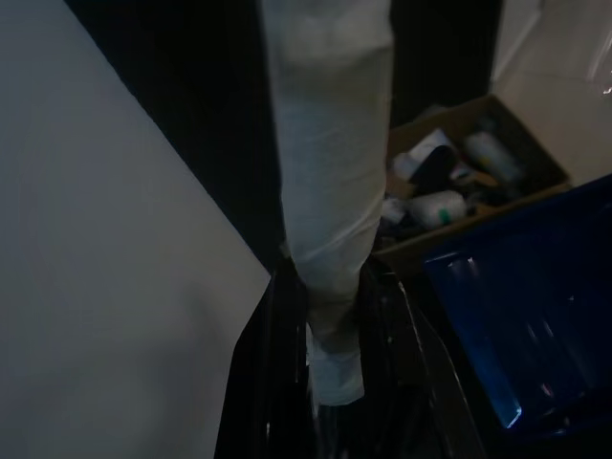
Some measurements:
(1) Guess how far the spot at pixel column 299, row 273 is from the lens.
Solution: That's 8.0 cm.
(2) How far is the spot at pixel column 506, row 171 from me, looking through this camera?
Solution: The camera is 81.9 cm from the spot at pixel column 506, row 171.
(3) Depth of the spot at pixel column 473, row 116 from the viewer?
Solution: About 85.9 cm.
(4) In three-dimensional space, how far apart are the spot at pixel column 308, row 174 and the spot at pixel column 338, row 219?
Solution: 1.0 cm
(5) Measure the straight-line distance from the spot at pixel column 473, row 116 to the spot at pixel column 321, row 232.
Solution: About 91.0 cm apart.
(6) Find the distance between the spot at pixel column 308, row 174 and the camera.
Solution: 6.5 cm, roughly.
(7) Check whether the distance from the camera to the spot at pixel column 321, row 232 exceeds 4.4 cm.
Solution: Yes
